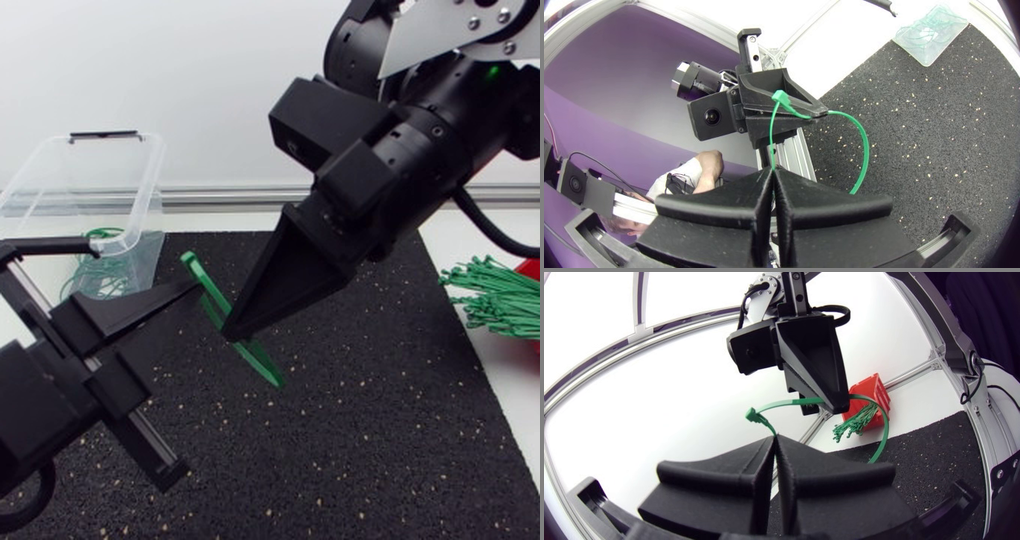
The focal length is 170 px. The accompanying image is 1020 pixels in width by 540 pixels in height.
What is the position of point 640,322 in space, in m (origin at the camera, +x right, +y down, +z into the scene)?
(-0.497, -0.260, 0.434)

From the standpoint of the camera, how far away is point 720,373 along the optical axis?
716 millimetres

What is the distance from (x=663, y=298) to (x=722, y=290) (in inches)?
11.30

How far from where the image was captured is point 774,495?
514 millimetres

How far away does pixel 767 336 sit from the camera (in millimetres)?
167

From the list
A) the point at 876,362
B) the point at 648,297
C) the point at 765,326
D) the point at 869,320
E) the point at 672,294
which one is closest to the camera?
the point at 765,326

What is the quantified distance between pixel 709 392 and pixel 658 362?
0.832 ft

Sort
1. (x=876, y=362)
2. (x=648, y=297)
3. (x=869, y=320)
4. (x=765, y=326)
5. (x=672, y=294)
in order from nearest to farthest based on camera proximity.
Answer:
(x=765, y=326)
(x=648, y=297)
(x=672, y=294)
(x=869, y=320)
(x=876, y=362)

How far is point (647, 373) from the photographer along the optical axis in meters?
0.519

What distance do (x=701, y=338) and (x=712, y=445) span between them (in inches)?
19.47

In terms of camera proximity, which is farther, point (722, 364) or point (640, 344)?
point (722, 364)

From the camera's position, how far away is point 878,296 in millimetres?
525

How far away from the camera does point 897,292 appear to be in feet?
1.515

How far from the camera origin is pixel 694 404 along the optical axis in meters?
0.598

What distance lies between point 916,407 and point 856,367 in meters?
0.391

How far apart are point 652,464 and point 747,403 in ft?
1.548

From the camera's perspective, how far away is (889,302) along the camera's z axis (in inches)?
19.93

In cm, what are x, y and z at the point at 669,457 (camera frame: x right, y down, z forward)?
(-36.6, 22.1, 47.2)

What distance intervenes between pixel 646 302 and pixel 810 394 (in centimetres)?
62.7

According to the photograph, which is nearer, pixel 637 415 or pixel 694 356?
pixel 637 415

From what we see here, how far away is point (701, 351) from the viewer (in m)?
0.698

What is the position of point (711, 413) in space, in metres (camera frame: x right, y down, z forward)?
(-0.249, 0.078, 0.628)

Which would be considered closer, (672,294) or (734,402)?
(672,294)
